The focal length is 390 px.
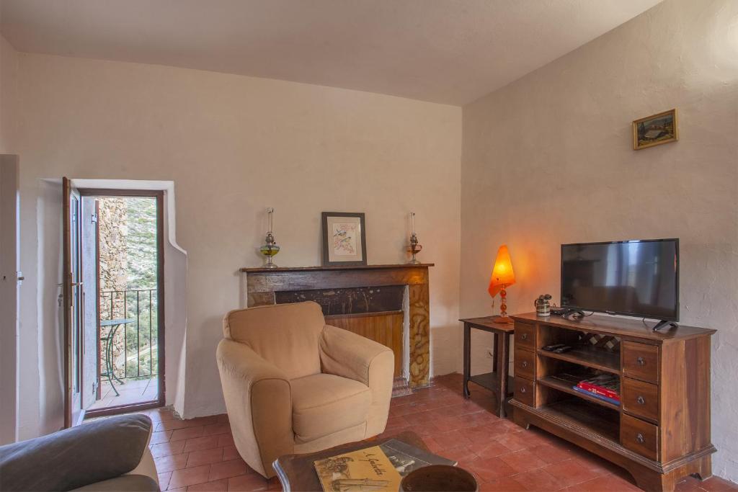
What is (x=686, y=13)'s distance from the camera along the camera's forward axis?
2.15 metres

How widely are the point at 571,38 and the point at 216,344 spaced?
3.33 m

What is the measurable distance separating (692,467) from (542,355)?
34.0 inches

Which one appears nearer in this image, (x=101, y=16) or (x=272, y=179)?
(x=101, y=16)

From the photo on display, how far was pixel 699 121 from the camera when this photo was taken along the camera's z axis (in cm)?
210

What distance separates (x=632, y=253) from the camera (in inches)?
85.7

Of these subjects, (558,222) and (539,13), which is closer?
(539,13)

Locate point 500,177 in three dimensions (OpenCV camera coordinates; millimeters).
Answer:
(1158, -603, 3398)

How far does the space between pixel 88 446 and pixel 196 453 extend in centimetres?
147

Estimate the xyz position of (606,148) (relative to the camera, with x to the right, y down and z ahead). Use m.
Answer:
(1.58, -0.65, 2.56)

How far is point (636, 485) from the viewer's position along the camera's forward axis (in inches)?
76.9

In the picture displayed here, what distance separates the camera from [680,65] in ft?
7.14

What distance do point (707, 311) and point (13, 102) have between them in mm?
4372

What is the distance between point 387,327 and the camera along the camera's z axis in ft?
11.1

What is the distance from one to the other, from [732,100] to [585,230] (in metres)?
1.02

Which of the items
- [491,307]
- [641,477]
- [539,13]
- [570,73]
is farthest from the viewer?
[491,307]

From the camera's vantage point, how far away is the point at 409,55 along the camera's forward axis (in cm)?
277

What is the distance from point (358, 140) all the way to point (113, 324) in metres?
2.72

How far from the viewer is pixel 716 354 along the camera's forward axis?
2039 mm

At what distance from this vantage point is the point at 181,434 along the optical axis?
260 centimetres

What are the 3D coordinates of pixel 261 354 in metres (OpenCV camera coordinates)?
(-0.69, 0.69, 2.46)

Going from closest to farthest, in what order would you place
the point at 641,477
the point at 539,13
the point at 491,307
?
the point at 641,477, the point at 539,13, the point at 491,307

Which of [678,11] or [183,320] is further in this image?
[183,320]
